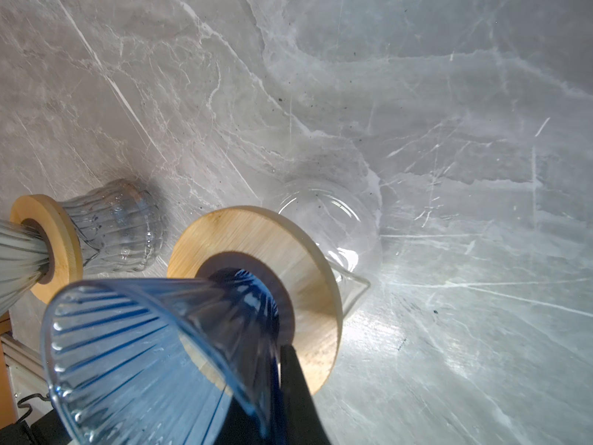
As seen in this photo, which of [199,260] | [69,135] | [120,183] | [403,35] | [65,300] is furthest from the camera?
[69,135]

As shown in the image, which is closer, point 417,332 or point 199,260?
point 199,260

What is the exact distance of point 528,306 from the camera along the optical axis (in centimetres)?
19.3

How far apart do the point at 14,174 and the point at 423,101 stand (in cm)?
63.7

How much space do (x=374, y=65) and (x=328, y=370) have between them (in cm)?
19.9

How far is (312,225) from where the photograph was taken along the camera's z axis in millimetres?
236

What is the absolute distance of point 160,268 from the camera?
315 mm

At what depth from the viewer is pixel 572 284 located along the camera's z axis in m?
0.183

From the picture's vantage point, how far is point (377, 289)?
22.6 cm

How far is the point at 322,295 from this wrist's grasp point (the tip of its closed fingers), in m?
0.031

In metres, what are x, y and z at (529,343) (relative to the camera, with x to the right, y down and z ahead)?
(0.166, 0.081, 0.197)

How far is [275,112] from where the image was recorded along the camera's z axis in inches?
8.97

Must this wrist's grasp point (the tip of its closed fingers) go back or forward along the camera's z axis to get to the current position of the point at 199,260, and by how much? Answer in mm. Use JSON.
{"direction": "forward", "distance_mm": 34}

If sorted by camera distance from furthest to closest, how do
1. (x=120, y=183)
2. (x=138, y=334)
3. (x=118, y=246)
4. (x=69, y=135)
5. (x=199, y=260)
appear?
(x=69, y=135)
(x=120, y=183)
(x=118, y=246)
(x=199, y=260)
(x=138, y=334)

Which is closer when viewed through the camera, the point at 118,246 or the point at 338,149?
the point at 338,149

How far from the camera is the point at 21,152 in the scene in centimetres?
38.4

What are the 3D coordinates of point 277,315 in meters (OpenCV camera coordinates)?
(-0.010, 0.041, 0.120)

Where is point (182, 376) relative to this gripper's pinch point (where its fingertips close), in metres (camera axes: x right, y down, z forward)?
(-0.045, 0.021, 0.022)

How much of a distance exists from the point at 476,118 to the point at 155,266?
1.184ft

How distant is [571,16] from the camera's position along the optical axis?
0.525 feet

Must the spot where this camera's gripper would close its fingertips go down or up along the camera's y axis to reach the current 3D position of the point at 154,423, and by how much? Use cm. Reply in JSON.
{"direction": "down", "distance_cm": 3.4}

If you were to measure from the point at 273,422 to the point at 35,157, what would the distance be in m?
0.546

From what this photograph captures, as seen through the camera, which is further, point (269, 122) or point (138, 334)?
point (269, 122)

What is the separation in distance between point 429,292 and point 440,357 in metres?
0.053

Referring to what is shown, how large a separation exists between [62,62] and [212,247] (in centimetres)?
40.4

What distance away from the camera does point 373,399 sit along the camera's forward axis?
24.6cm

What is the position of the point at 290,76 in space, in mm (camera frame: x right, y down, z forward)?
(-6, -121, 218)
